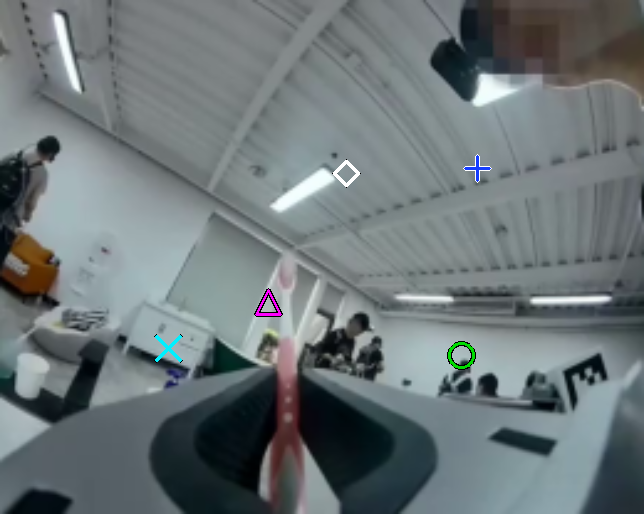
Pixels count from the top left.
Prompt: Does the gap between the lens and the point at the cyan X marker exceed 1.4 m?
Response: Yes.

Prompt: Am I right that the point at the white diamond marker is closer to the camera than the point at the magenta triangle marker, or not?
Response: Yes.

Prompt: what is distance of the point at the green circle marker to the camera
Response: Approximately 3.8 m.

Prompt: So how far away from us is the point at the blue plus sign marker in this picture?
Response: Approximately 1.7 m.

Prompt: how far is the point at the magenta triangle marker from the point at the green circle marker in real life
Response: Approximately 3.9 m.

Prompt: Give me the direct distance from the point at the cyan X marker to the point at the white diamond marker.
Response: Approximately 3.0 m.

